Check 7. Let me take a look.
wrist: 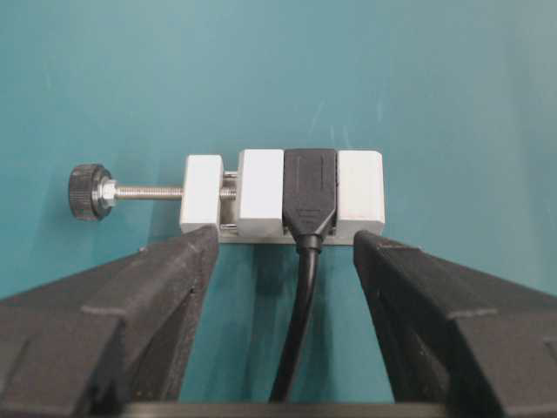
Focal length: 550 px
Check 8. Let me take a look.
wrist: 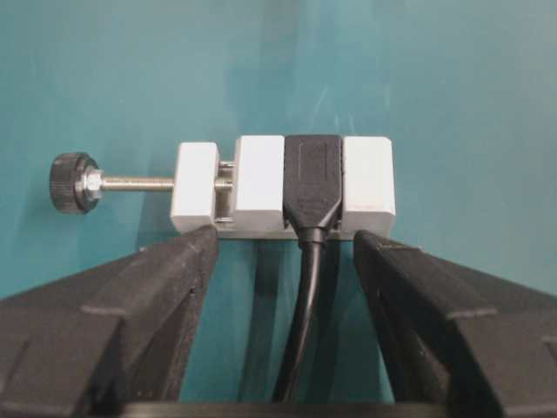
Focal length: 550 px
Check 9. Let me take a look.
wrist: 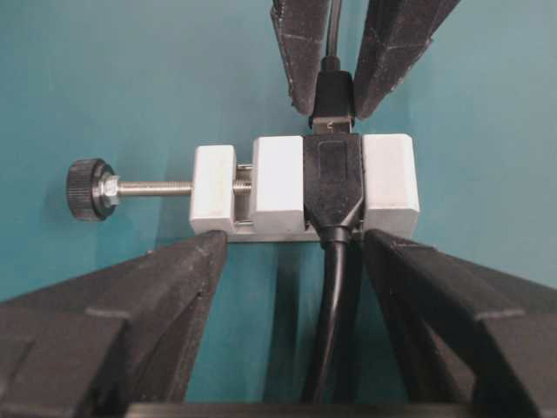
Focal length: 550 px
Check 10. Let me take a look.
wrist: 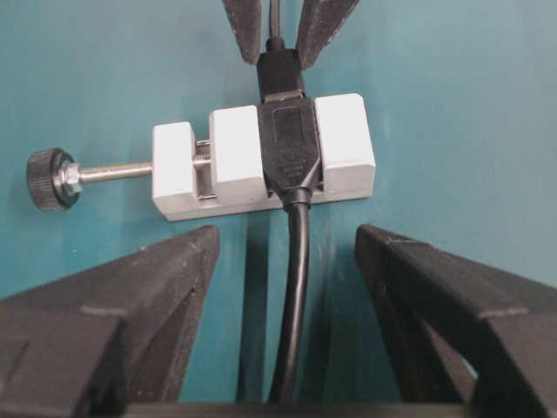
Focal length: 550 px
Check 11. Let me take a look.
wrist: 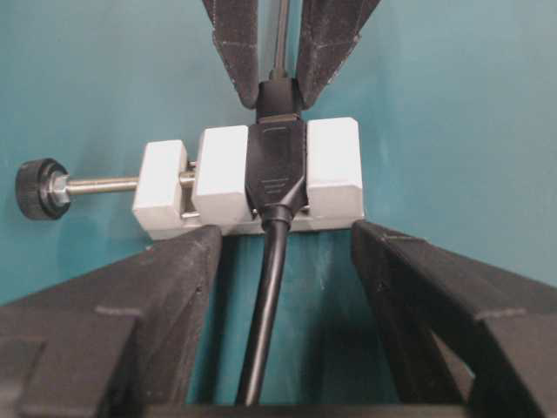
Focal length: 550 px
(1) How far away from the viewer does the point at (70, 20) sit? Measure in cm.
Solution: approx. 24 centimeters
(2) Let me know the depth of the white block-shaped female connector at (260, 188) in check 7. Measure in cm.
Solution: approx. 19 centimeters
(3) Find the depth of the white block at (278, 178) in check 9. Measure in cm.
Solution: approx. 17 centimeters
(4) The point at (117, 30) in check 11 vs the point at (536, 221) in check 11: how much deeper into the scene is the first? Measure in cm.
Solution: approx. 6 centimeters
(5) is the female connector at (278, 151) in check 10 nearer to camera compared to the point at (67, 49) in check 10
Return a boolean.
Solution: true
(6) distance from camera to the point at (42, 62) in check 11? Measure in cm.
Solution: approx. 23 centimeters
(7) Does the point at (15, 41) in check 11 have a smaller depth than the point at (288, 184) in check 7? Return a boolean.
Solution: false
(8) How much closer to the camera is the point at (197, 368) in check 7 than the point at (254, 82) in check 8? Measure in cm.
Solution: 3 centimeters
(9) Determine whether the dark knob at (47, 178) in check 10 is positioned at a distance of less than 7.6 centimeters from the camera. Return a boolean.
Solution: false
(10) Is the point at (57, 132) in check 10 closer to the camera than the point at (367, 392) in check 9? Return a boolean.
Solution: false
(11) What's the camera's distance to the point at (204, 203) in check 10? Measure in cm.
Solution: approx. 16 centimeters
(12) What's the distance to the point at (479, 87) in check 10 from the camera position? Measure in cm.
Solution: approx. 19 centimeters
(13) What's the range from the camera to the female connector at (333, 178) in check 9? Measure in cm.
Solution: approx. 17 centimeters
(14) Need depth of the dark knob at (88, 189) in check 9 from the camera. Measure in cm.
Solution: approx. 18 centimeters
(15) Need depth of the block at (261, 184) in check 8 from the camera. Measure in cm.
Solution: approx. 18 centimeters
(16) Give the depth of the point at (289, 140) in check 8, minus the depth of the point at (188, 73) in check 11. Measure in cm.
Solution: -3 centimeters
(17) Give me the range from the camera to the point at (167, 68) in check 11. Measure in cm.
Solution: approx. 22 centimeters
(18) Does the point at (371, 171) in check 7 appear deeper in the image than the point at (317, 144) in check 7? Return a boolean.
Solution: false
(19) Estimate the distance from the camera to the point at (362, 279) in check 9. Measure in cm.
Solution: approx. 18 centimeters
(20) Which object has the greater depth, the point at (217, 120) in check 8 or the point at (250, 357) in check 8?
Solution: the point at (217, 120) in check 8
